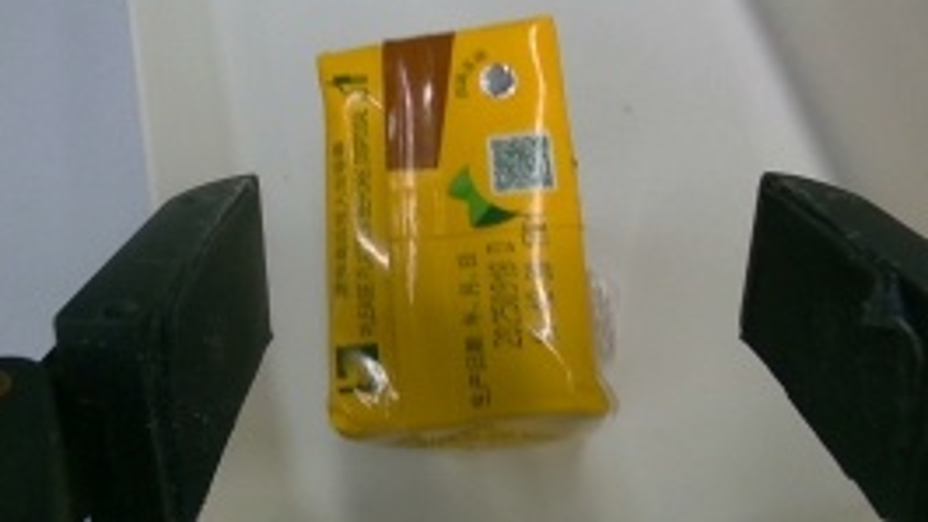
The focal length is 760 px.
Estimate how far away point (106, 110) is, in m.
0.259
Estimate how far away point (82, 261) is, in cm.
24.1
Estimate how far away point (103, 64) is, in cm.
26.6
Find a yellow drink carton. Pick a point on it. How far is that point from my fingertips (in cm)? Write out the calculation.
Where the fingertips would meet: at (524, 247), depth: about 11.2 cm
Yellow drink carton: at (464, 243), depth: about 11.2 cm
Forward = object depth - fingertip depth = 11.2 - 11.2 = 0.0 cm
Right of the fingertips: about -0.9 cm
Down from the fingertips: about -0.1 cm
Straight-line distance = sqrt(forward^2 + right^2 + down^2) = sqrt(0.0^2 + (-0.9)^2 + (-0.1)^2) = 0.9 cm
